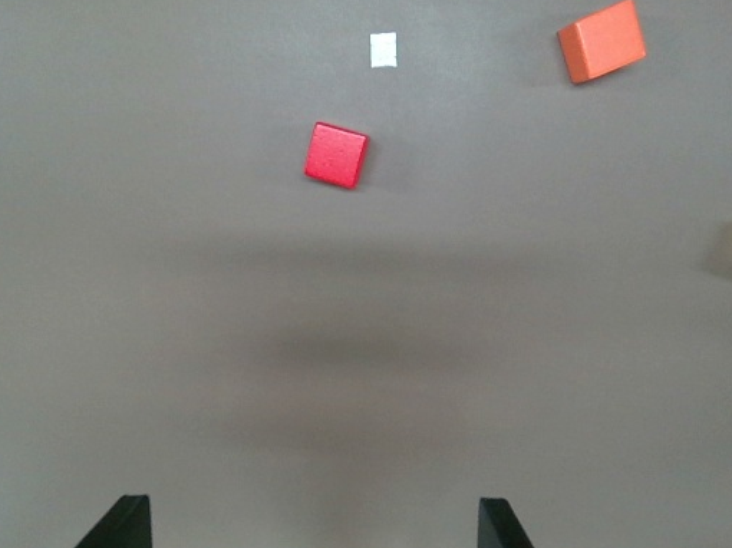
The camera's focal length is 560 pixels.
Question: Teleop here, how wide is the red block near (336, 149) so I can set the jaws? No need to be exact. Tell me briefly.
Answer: To fit around the red block near (336, 149), the fingers should spread 0.05 m.

